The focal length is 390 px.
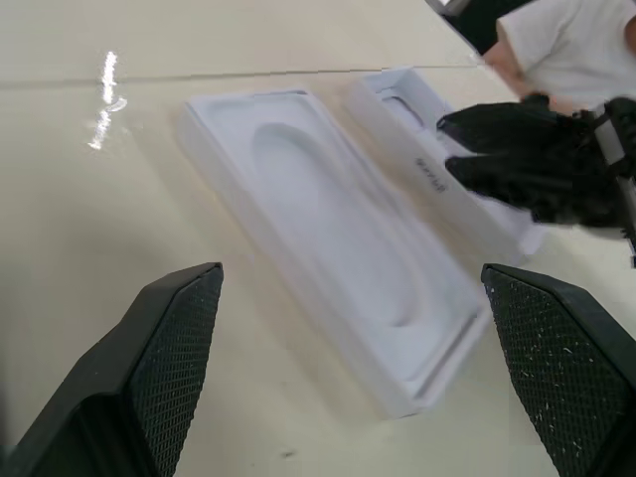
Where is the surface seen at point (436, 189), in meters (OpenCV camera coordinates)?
(0.085, -0.036, 0.279)

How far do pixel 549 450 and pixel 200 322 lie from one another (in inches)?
2.89

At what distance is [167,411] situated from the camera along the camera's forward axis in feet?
0.22

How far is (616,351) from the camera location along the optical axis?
6.1 centimetres

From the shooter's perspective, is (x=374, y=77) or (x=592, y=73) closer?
(x=374, y=77)

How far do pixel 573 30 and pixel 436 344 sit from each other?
0.99 metres

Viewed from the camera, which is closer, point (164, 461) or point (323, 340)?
point (164, 461)

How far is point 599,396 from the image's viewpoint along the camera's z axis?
0.200 ft

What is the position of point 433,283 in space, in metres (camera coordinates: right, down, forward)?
(0.066, 0.025, 0.224)

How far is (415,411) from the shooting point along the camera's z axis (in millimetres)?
167

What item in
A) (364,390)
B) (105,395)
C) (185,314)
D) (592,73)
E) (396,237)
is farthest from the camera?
(592,73)

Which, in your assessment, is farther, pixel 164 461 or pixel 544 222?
pixel 544 222

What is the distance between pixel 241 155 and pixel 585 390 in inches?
6.40

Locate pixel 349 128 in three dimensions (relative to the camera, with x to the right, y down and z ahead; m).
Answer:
(0.023, -0.080, 0.282)

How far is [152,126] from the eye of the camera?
18.9 cm

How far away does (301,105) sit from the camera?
250 millimetres

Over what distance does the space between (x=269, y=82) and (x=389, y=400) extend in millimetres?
207

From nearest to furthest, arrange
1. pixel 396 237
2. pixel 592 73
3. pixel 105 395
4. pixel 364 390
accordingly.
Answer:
pixel 105 395
pixel 364 390
pixel 396 237
pixel 592 73

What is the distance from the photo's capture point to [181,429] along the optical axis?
7.3cm

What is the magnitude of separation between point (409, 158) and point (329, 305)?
0.15m

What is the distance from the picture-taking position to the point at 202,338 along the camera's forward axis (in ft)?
0.28

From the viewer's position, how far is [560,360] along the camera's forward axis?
0.07 m
